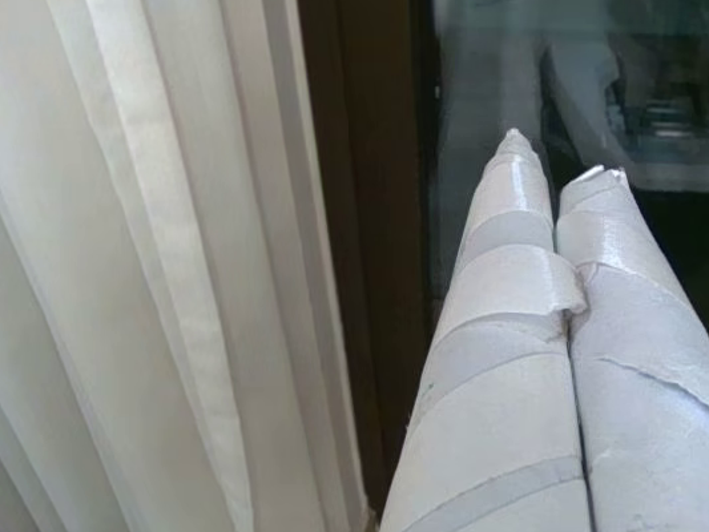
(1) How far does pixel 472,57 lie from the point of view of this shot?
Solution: 801 mm.
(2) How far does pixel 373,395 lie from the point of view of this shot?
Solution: 1115 mm.
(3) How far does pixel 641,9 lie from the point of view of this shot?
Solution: 740 mm.
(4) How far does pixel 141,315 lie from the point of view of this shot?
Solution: 715 mm.
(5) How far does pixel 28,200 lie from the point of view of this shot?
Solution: 613 mm.
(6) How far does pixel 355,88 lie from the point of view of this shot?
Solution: 811 mm.
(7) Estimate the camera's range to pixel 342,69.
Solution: 800 mm.
